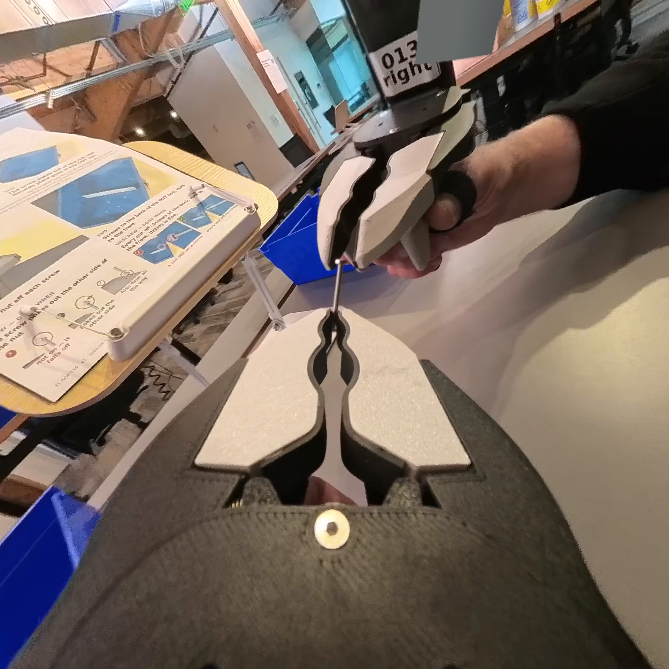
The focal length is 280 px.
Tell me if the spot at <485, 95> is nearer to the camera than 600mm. nope
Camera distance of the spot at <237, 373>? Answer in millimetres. around 88mm
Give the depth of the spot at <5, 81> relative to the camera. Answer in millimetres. around 2733mm
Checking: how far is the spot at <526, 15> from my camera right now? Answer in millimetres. around 1166mm
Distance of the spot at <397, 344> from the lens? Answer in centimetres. around 10.2cm
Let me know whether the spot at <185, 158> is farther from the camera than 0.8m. nope
